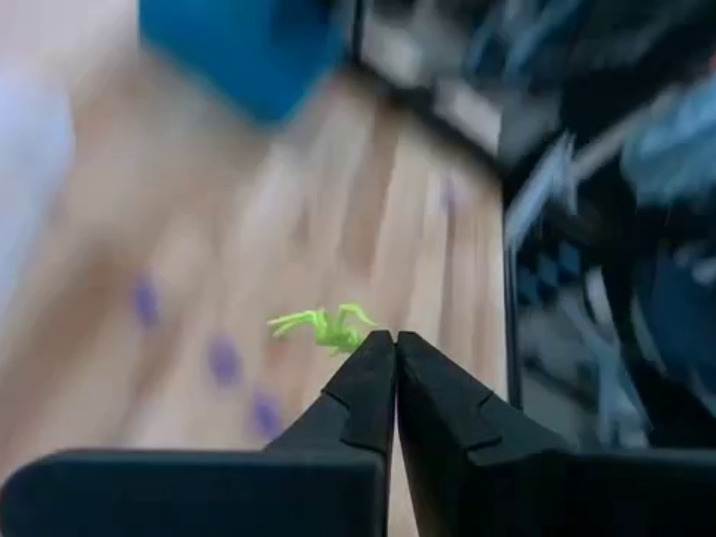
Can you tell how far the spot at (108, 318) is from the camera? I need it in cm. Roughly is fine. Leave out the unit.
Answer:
31
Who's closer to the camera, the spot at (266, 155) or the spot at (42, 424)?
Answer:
spot at (42, 424)
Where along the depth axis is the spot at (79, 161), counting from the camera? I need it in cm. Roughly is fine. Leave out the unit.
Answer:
36
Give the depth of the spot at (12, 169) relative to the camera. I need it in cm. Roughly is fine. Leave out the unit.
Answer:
33
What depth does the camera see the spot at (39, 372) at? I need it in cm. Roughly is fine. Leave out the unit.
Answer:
27
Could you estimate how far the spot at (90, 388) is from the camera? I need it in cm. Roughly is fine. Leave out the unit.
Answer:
29
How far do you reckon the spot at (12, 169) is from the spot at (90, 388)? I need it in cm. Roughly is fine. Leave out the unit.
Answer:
16
